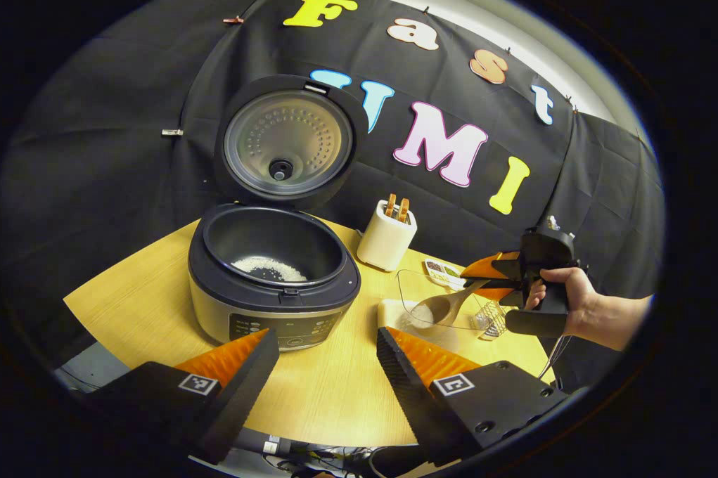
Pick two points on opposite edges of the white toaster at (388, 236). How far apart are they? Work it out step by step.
Real size ≈ 12.6 cm
Opposite edges: (366, 227), (408, 245)
Size in pixels = √((408 - 366)² + (245 - 227)²) = 46 px
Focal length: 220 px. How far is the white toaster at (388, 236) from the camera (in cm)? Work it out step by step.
Distance = focal length × real size / size in pixels = 220 × 12.6 / 46 = 60.3 cm
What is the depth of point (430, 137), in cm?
73.9
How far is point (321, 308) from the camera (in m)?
0.226
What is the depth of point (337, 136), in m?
0.333
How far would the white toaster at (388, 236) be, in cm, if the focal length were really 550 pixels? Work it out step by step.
Distance = focal length × real size / size in pixels = 550 × 12.6 / 46 = 150.7 cm
